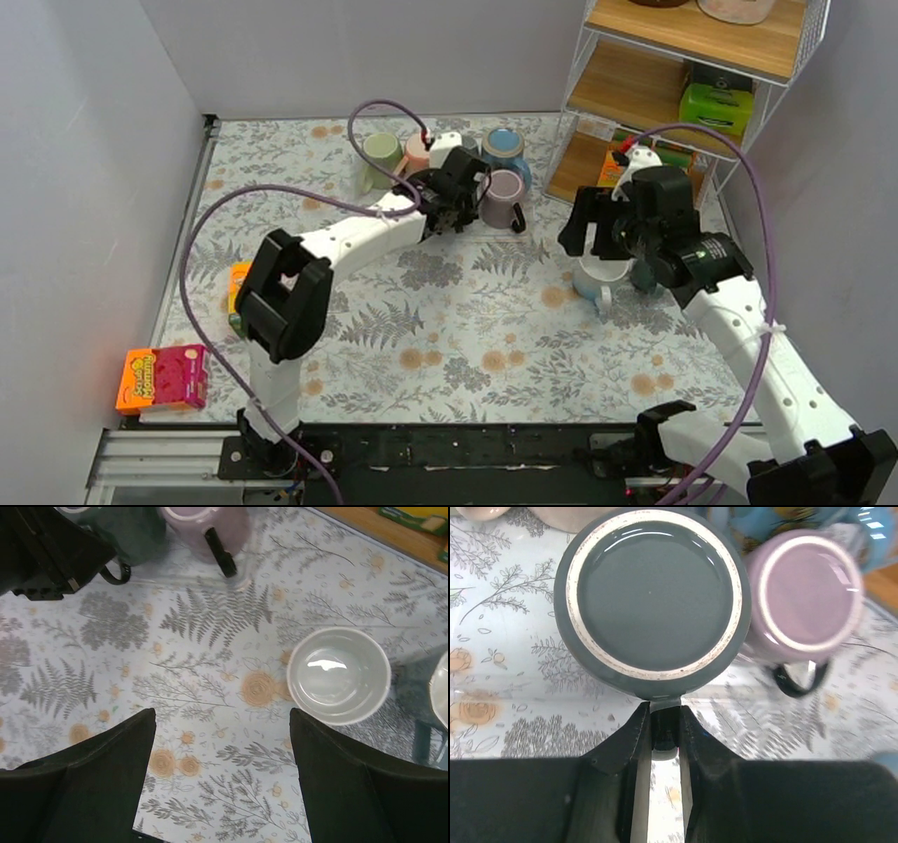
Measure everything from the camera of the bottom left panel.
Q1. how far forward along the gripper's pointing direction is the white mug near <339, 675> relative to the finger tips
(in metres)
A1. Roughly 0.130 m.

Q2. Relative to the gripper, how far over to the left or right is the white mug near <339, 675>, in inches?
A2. About 5.4 in to the right, I think.

